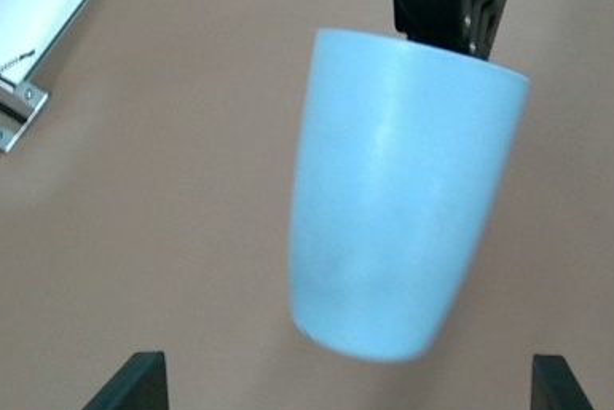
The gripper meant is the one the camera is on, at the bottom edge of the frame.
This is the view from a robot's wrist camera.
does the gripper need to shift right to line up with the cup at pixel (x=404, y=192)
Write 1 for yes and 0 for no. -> 1
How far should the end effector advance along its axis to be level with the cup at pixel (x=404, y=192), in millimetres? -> About 80 millimetres
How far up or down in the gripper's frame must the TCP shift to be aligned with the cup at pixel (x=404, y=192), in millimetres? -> 42 millimetres up
